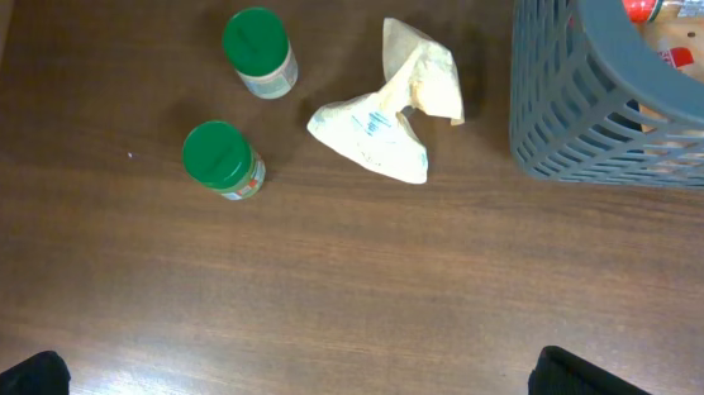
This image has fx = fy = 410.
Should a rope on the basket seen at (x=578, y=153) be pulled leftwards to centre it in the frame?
yes

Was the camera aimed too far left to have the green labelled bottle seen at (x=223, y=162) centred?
no

